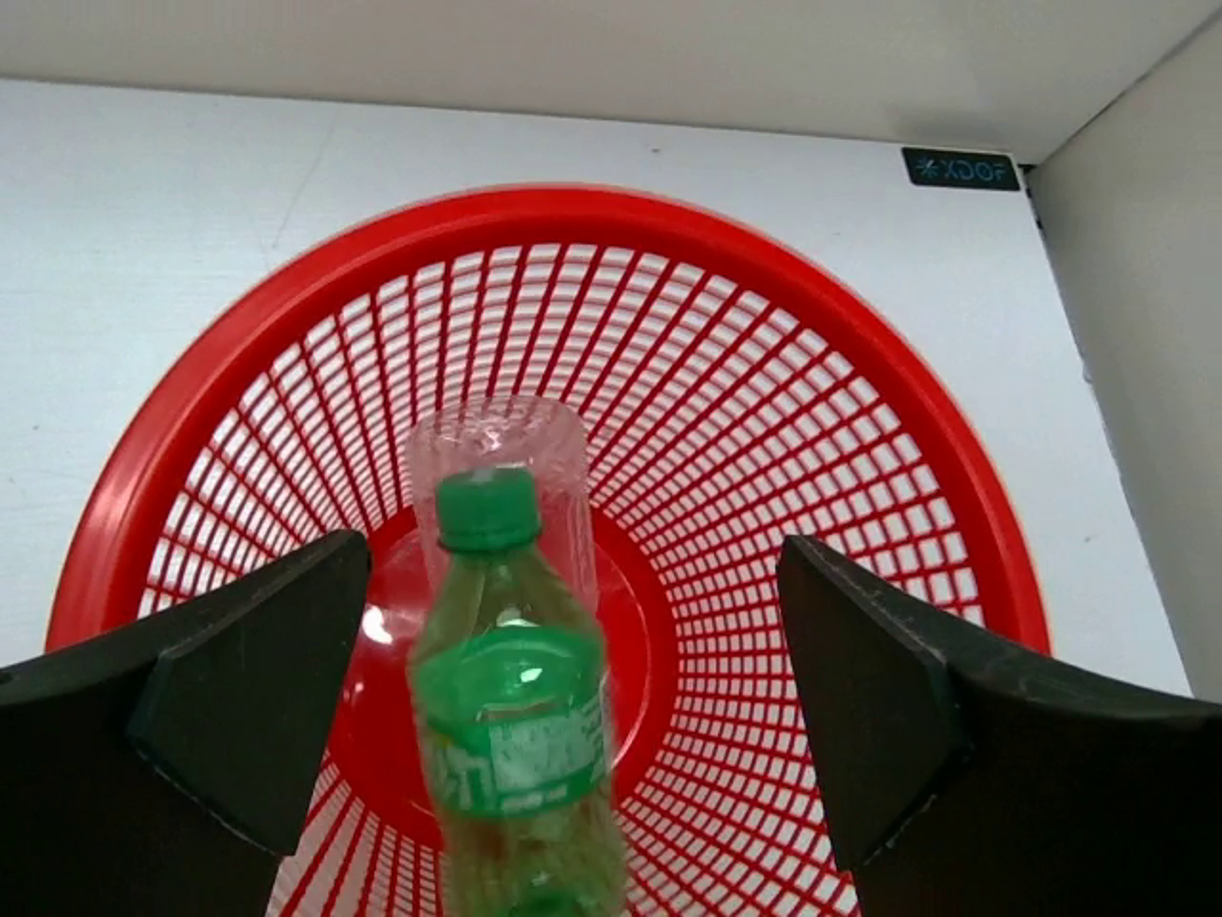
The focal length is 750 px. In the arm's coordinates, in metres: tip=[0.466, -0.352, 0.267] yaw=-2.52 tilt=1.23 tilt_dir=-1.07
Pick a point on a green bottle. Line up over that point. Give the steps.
Green bottle: pixel (506, 667)
Spot straight below the gripper: (429, 649)
Gap right in the image ≈ 0.000 m
Gap up in the image ≈ -0.020 m
Image right, in the arm's axes = (cos(yaw), sin(yaw)) = (cos(-2.52), sin(-2.52)) = (-0.813, -0.582)
Image up, in the arm's axes = (-sin(yaw), cos(yaw)) = (0.582, -0.813)
Move = gap right * image right + gap up * image up = 0.000 * (-0.813, -0.582) + (-0.020) * (0.582, -0.813) = (-0.012, 0.016) m
New position = tip + move = (0.466, -0.352) + (-0.012, 0.016) = (0.454, -0.336) m
Length of the move = sqrt((-0.012)^2 + 0.016^2) = 0.02000 m
Lined up before moving (within 0.02 m)? 0.02000 >= 0.02, so no
